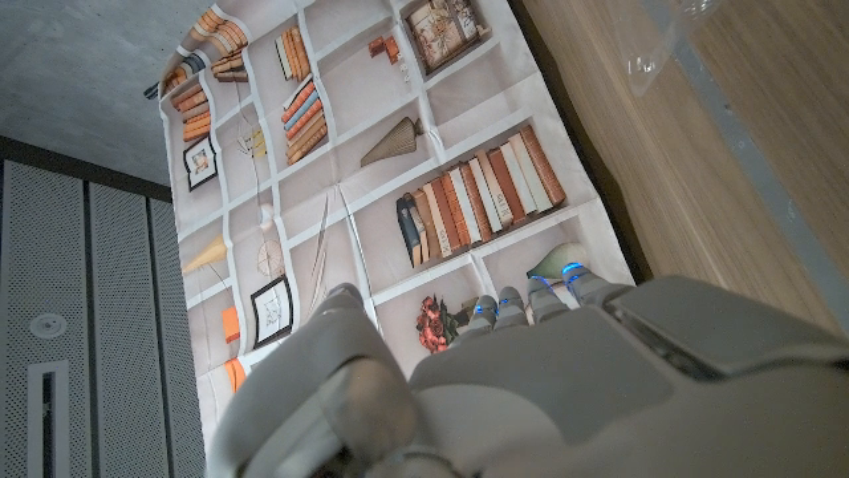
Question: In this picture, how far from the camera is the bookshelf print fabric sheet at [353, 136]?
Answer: 60 centimetres

